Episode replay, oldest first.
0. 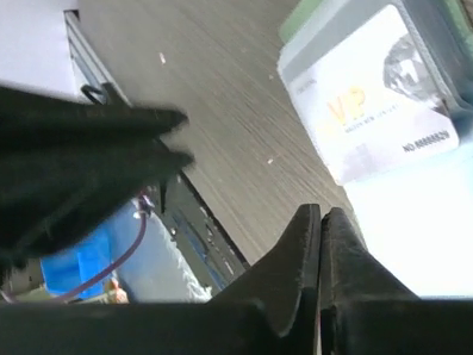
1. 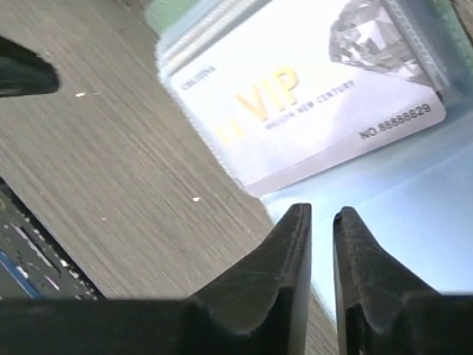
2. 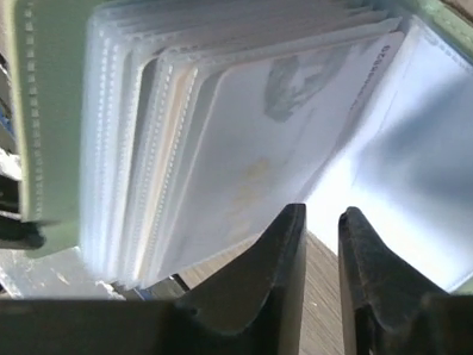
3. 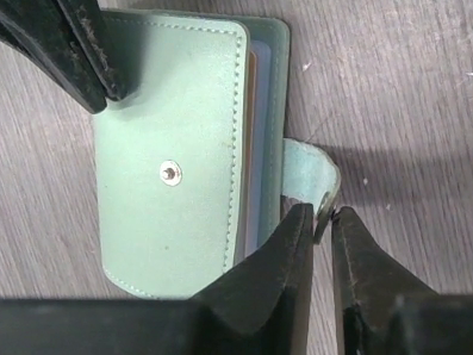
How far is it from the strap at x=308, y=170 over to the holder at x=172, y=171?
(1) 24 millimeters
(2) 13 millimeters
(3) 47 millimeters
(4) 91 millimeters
(3) 47 millimeters
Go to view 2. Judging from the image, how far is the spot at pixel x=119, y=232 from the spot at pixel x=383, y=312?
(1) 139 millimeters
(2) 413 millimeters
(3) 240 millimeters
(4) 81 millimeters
(4) 81 millimeters
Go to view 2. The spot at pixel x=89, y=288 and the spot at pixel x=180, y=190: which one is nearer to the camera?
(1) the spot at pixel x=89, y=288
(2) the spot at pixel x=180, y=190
(2) the spot at pixel x=180, y=190
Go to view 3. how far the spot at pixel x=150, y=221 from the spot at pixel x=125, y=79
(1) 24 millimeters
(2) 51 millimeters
(2) 51 millimeters
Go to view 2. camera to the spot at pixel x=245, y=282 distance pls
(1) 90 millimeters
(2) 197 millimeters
(1) 90 millimeters
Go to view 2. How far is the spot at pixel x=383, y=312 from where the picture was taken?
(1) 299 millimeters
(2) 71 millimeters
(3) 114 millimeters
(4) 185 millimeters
(2) 71 millimeters
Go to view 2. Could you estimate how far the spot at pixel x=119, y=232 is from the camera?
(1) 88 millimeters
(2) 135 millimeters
(2) 135 millimeters
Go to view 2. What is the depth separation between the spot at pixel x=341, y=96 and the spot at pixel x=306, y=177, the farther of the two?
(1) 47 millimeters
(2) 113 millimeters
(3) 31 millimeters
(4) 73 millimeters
(3) 31 millimeters
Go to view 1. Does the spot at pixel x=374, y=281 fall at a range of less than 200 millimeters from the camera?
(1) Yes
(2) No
(1) Yes
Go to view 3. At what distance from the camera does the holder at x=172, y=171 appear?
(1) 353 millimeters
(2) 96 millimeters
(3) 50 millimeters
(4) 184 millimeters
(4) 184 millimeters
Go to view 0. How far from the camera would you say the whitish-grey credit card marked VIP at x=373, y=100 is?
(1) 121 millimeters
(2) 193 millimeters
(2) 193 millimeters
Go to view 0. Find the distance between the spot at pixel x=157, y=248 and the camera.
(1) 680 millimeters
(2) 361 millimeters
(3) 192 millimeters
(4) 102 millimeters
(1) 680 millimeters
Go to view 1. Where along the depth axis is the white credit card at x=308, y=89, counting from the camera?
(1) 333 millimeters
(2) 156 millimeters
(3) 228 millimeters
(2) 156 millimeters
